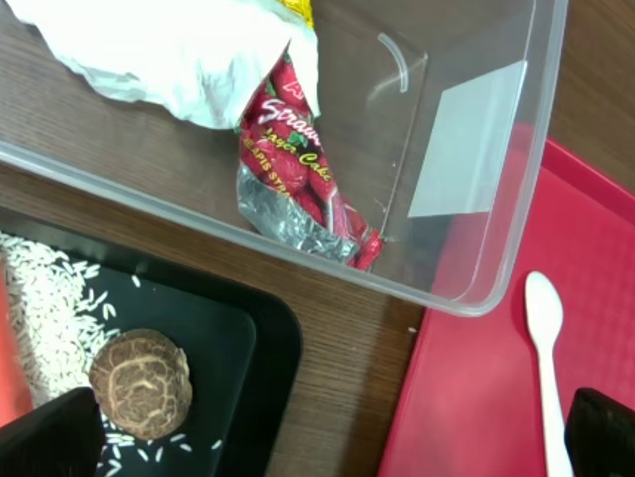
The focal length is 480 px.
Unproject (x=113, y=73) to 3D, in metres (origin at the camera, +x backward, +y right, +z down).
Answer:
(-0.215, -0.090, -0.073)

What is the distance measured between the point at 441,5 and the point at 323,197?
0.146m

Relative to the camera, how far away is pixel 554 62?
217mm

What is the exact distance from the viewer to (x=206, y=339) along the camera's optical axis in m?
0.243

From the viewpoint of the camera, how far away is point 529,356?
1.075 ft

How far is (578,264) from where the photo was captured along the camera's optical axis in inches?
13.89

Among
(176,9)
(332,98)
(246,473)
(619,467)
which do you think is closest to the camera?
(619,467)

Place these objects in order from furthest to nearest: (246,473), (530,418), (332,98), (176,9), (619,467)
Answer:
(530,418), (332,98), (246,473), (176,9), (619,467)

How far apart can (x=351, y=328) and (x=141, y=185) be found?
0.137 meters

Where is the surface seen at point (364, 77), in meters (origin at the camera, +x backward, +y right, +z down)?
(-0.291, 0.029, -0.098)

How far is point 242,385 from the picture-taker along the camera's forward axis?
24.9cm

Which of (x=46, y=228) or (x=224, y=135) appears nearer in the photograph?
(x=46, y=228)

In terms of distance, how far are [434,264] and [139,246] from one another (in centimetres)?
14.3

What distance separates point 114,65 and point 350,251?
135mm

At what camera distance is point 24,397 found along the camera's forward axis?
194 mm

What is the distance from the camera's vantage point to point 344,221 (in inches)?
8.90

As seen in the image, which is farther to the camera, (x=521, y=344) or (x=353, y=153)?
(x=521, y=344)

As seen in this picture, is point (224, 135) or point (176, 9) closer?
point (176, 9)

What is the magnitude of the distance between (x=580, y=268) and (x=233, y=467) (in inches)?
11.13

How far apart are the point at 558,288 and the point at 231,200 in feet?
0.807

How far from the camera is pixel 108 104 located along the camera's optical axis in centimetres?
23.4

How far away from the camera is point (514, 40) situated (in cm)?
23.5

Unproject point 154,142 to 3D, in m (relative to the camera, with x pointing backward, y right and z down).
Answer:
(-0.241, -0.080, -0.047)
